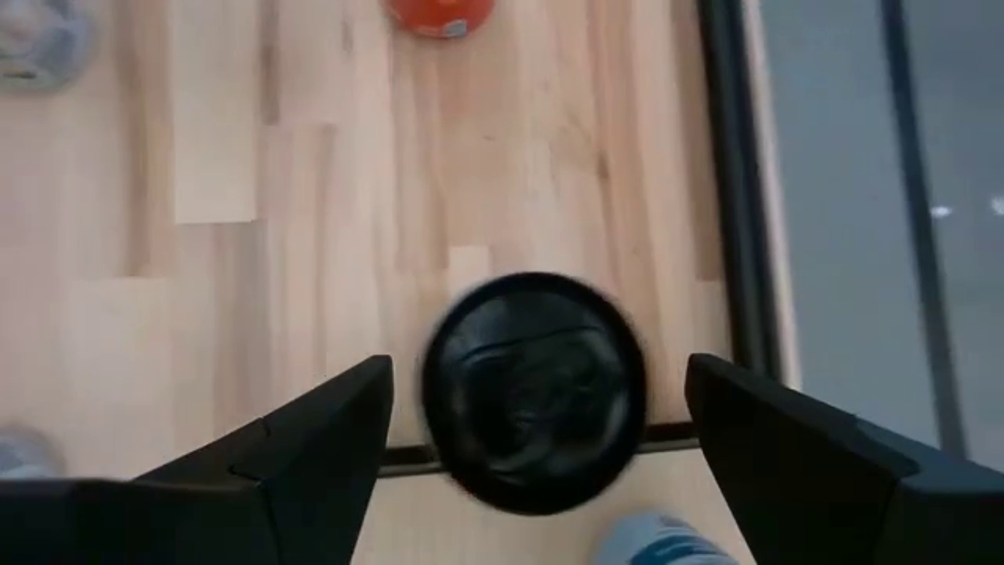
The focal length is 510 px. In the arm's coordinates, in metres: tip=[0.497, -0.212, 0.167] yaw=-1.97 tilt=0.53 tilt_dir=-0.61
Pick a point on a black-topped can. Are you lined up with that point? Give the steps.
Black-topped can: pixel (534, 391)
Going straight down, the gripper lands at: (483, 367)
Offset right in the picture ≈ 0.024 m
Offset up in the picture ≈ -0.011 m
Picture right, in the arm's axes = (cos(yaw), sin(yaw)) = (cos(-1.97), sin(-1.97)) = (-0.389, -0.921)
Picture up, in the arm's axes = (-sin(yaw), cos(yaw)) = (0.921, -0.389)
Move = offset right · picture right + offset up · picture up = 0.024 · (-0.389, -0.921) + (-0.011) · (0.921, -0.389) = (-0.019, -0.018) m
Target = tip + move = (0.497, -0.212) + (-0.019, -0.018) = (0.478, -0.230) m
Distance to move = √((-0.019)² + (-0.018)²) = 0.026 m
Lined up (within 0.02 m)? 0.026 ≥ 0.02, so no
